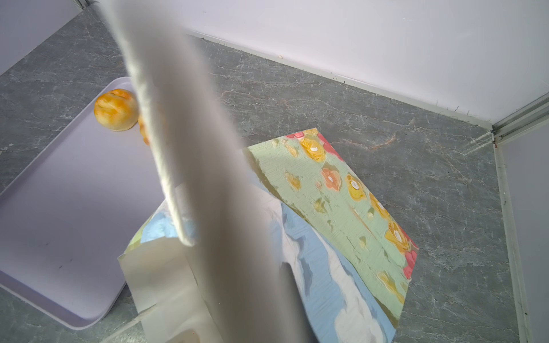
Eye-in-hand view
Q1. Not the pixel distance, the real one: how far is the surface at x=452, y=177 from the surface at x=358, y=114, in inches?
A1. about 8.8 inches

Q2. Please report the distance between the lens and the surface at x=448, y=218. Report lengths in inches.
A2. about 14.2 inches

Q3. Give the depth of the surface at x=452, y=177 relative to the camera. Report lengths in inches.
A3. about 15.5 inches

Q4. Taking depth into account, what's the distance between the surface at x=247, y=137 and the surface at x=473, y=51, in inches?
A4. about 18.6 inches

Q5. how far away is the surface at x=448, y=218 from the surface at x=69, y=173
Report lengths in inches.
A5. about 27.7 inches

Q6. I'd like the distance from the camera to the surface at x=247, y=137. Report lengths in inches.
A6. about 16.0 inches

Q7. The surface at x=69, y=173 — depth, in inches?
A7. about 13.9 inches

